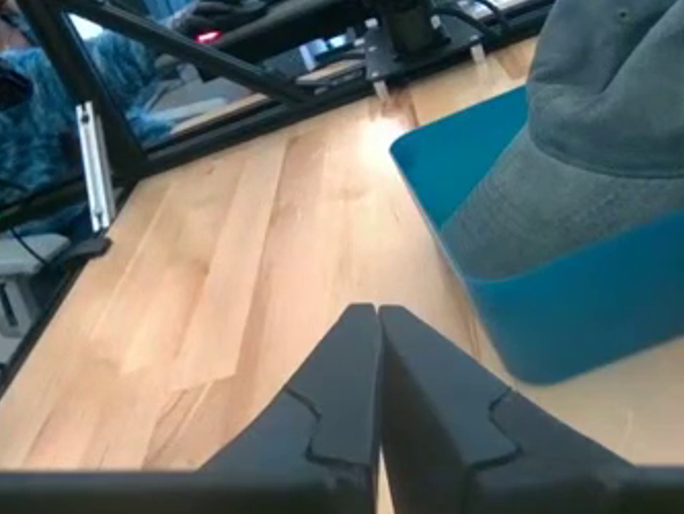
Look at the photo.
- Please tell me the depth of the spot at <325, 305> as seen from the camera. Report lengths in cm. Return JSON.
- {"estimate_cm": 42.0}
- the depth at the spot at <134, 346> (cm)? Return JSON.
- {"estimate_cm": 46.5}
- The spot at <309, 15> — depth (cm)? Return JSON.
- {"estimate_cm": 97.3}
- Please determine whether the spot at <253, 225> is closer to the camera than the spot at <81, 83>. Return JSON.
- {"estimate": true}
